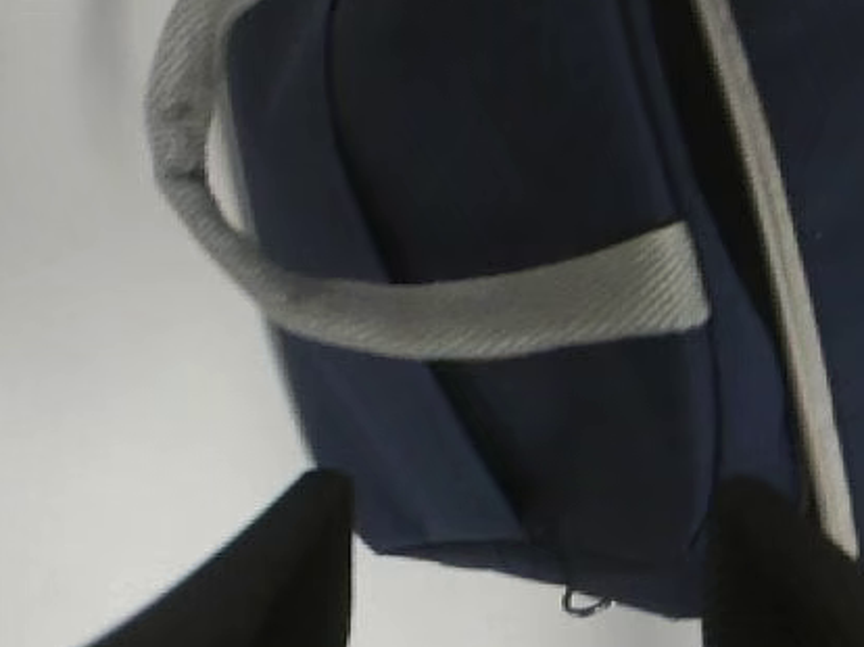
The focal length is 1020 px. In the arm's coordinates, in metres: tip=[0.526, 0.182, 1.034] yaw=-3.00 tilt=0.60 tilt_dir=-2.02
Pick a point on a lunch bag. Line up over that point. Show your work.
Lunch bag: at (543, 157)
Where the gripper would land: (255, 490)
Error right in the image ≈ 0.038 m
Error up in the image ≈ 0.083 m
Image right, in the arm's axes = (cos(yaw), sin(yaw)) = (cos(-3.00), sin(-3.00)) = (-0.990, -0.141)
Image up, in the arm's axes = (-sin(yaw), cos(yaw)) = (0.141, -0.990)
Move = error right × image right + error up × image up = 0.038 × (-0.990, -0.141) + 0.083 × (0.141, -0.990) = (-0.026, -0.088) m
Goal = tip + move = (0.526, 0.182) + (-0.026, -0.088) = (0.500, 0.094) m
Length of the move = √((-0.026)² + (-0.088)²) = 0.092 m
Lined up to begin with (within 0.02 m)? 0.092 ≥ 0.02, so no
